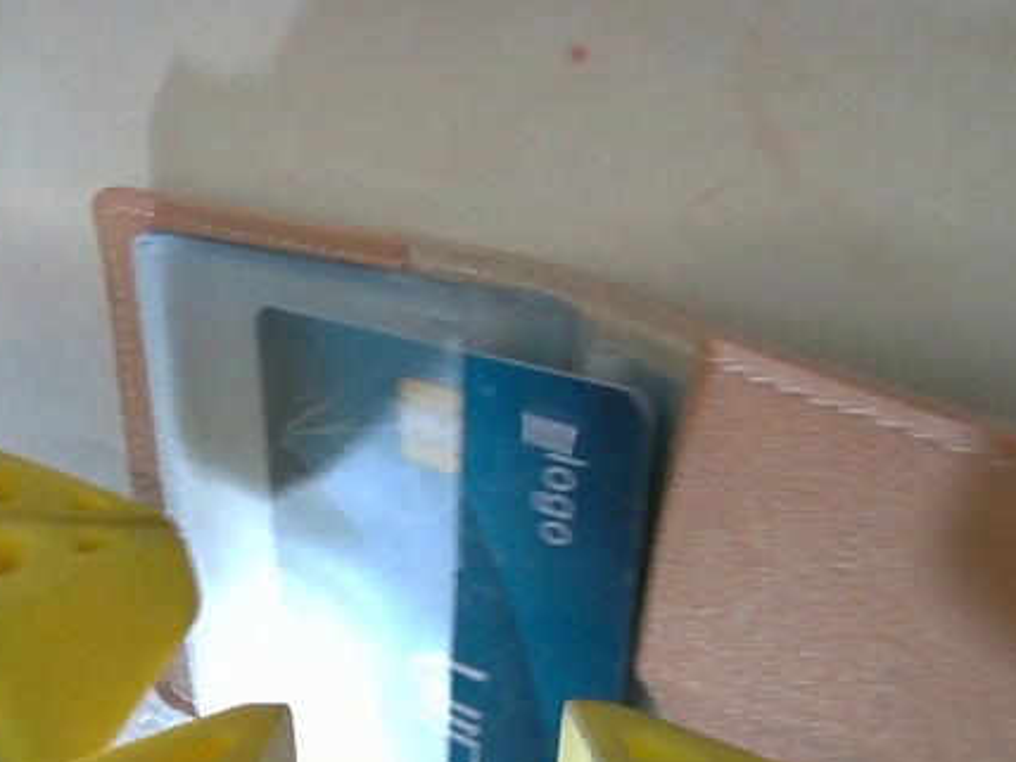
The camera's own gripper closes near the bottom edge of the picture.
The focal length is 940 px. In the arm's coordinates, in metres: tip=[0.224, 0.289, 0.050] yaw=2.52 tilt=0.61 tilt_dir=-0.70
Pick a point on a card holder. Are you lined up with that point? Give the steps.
Card holder: pixel (912, 599)
Spot straight below the gripper: (547, 626)
Error right in the picture ≈ 0.036 m
Error up in the picture ≈ 0.018 m
Picture right, in the arm's axes = (cos(yaw), sin(yaw)) = (cos(2.52), sin(2.52)) = (-0.813, 0.582)
Picture up, in the arm's axes = (-sin(yaw), cos(yaw)) = (-0.582, -0.813)
Move = error right * picture right + error up * picture up = 0.036 * (-0.813, 0.582) + 0.018 * (-0.582, -0.813) = (-0.040, 0.006) m
Goal = tip + move = (0.224, 0.289) + (-0.040, 0.006) = (0.184, 0.295) m
Distance to move = sqrt((-0.040)^2 + 0.006^2) = 0.040 m
Lined up (within 0.02 m)? 0.040 >= 0.02, so no
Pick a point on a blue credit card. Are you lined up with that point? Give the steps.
Blue credit card: pixel (464, 487)
Spot straight below the gripper: (547, 626)
Error right in the picture ≈ -0.012 m
Error up in the picture ≈ 0.016 m
Picture right, in the arm's axes = (cos(yaw), sin(yaw)) = (cos(2.52), sin(2.52)) = (-0.813, 0.582)
Picture up, in the arm's axes = (-sin(yaw), cos(yaw)) = (-0.582, -0.813)
Move = error right * picture right + error up * picture up = -0.012 * (-0.813, 0.582) + 0.016 * (-0.582, -0.813) = (0.000, -0.020) m
Goal = tip + move = (0.224, 0.289) + (0.000, -0.020) = (0.224, 0.269) m
Distance to move = sqrt(0.000^2 + (-0.020)^2) = 0.02000 m
Lined up (within 0.02 m)? 0.02000 >= 0.02, so no
